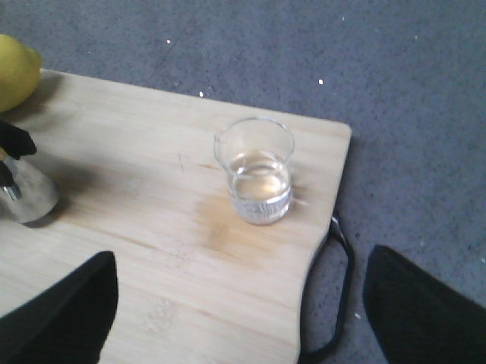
tool tip to the wooden board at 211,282, distance please
(Unit: inches) 5.0 in.
Wrist camera view: which way, up or down, to aim the gripper at the black handle at 326,352? Down.
how far forward must the claw go to be level with the black handle at 326,352
(Unit: inches) 2.5 in.
Would you say the black handle at 326,352 is left or right of the gripper? Right.
